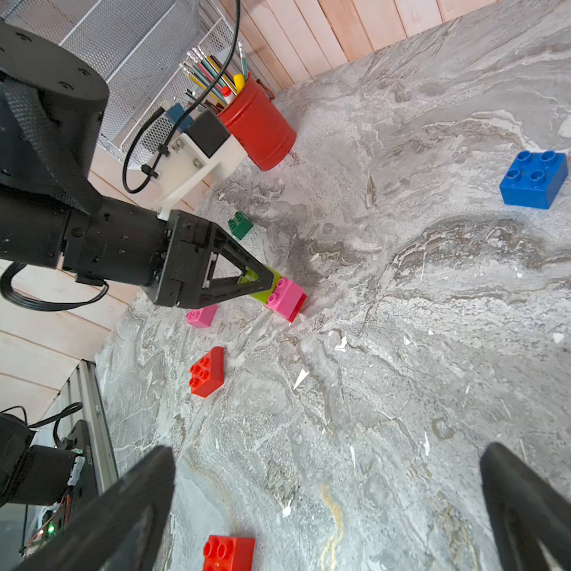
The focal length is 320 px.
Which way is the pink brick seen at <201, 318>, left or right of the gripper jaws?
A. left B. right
A.
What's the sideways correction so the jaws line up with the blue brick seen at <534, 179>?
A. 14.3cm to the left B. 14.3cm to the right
B.
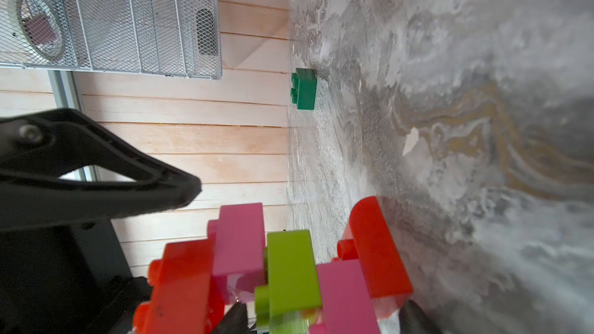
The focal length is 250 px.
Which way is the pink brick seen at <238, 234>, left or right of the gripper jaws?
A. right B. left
B.
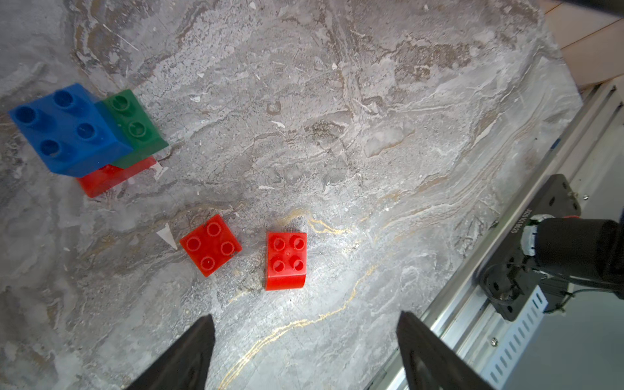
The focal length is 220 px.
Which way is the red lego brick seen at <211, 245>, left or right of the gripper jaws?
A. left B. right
A.
